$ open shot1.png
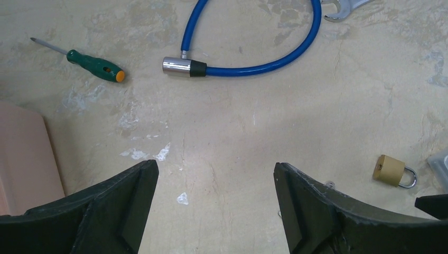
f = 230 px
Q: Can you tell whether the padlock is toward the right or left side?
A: Right
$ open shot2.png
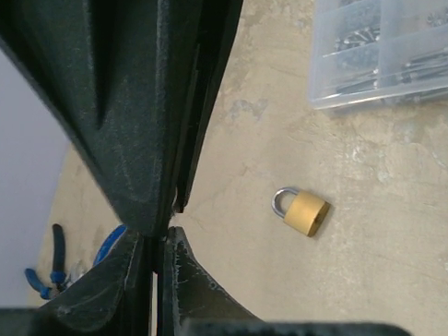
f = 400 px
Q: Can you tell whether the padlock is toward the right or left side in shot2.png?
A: Right
